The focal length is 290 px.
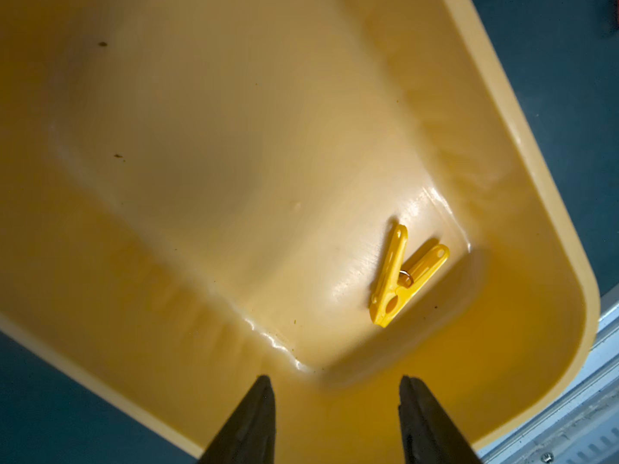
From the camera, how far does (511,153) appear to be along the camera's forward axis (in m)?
0.08

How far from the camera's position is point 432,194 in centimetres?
14.7

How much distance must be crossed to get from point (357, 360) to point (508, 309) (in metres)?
0.09

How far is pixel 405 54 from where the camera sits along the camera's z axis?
10.9 centimetres

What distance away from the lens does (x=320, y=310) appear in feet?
0.57

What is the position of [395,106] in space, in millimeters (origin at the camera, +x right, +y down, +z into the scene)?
(41, -55, 132)

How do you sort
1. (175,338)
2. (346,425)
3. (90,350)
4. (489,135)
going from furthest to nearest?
(346,425), (175,338), (90,350), (489,135)

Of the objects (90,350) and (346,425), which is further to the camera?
(346,425)

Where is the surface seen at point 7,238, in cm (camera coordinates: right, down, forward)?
(-10.3, 0.2, 11.3)

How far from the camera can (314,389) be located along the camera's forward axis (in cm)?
18.4

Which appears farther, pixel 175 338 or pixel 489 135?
pixel 175 338

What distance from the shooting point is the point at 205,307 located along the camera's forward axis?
0.16 metres

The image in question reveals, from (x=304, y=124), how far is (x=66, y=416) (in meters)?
0.23

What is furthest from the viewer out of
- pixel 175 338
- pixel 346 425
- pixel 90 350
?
pixel 346 425

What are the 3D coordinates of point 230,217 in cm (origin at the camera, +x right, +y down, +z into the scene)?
(-3.9, -0.7, 15.4)

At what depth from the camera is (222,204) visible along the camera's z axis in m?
0.15

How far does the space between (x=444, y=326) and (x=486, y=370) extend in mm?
35

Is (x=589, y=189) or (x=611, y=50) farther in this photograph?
(x=589, y=189)

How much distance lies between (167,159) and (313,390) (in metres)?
0.15

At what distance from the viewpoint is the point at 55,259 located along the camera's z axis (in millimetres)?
121

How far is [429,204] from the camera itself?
149mm

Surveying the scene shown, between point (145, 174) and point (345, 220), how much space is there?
9.8 cm

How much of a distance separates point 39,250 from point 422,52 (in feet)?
0.50
